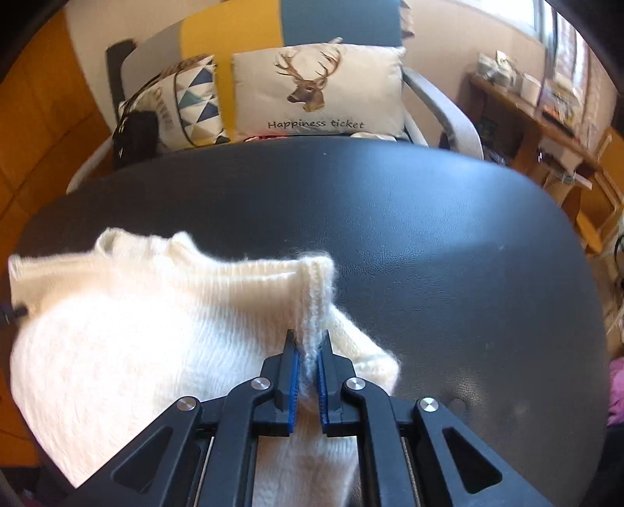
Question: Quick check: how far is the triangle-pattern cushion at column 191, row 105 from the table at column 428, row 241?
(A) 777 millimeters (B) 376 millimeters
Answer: A

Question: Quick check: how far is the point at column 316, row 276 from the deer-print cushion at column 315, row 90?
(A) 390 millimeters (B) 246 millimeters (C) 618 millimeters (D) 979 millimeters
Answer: C

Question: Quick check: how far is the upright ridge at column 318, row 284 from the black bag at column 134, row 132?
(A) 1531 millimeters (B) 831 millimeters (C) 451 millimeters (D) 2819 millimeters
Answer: B

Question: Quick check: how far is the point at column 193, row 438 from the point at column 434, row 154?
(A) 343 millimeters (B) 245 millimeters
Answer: A

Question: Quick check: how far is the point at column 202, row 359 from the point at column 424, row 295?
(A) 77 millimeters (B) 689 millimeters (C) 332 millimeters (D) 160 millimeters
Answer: D

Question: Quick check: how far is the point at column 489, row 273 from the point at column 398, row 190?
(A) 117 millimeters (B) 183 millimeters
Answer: A

